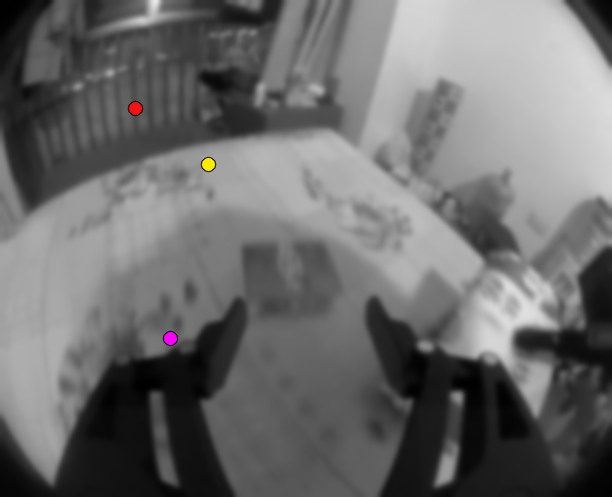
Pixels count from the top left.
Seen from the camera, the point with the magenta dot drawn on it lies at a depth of 14.7 cm.
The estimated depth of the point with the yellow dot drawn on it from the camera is 31.4 cm.
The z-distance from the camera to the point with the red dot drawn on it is 136.7 cm.
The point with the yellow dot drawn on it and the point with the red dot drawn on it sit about 202.1 cm from each other.
